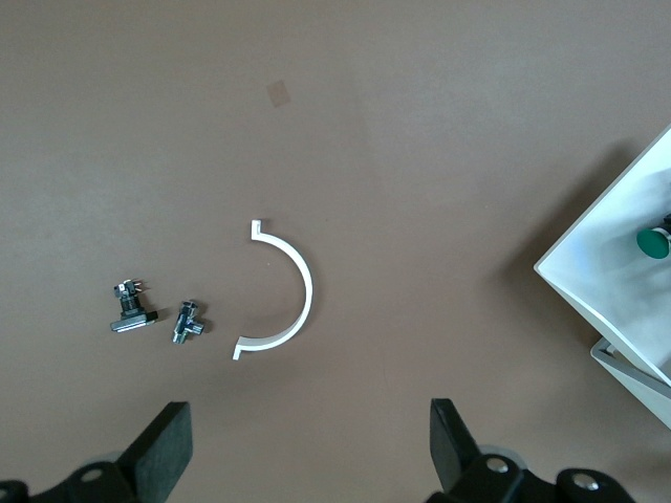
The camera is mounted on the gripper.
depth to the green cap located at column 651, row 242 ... 0.497 m
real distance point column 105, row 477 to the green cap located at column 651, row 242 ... 0.600 m
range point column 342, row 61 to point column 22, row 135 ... 0.429 m
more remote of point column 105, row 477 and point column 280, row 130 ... point column 280, row 130
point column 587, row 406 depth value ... 0.602 m
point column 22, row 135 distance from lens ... 0.528 m
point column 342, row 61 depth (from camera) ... 0.522 m
